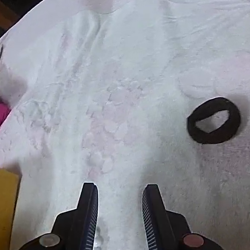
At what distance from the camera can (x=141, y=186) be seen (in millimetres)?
239

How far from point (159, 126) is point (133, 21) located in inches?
9.30

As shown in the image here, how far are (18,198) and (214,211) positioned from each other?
12.01 inches

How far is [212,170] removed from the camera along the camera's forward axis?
20.0 centimetres

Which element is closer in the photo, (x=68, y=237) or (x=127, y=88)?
(x=68, y=237)

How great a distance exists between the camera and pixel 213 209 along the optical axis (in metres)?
0.183

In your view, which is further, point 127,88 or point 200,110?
point 127,88

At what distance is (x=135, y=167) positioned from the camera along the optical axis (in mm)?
254

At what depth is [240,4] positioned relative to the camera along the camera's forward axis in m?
0.265

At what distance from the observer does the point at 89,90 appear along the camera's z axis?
1.271 ft

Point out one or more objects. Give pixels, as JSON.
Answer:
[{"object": "black hair tie", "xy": [196, 130]}]

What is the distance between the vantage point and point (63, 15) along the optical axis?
558 millimetres

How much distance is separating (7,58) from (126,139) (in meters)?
0.551

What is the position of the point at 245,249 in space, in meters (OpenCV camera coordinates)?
(0.084, 0.086, 0.153)

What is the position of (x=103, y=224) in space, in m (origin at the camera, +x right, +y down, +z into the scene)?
(-0.021, 0.099, 0.247)

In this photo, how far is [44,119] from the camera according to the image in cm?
43.9

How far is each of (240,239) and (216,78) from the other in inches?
5.84

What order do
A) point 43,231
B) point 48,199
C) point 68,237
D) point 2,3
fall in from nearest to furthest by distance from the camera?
point 68,237 < point 43,231 < point 48,199 < point 2,3
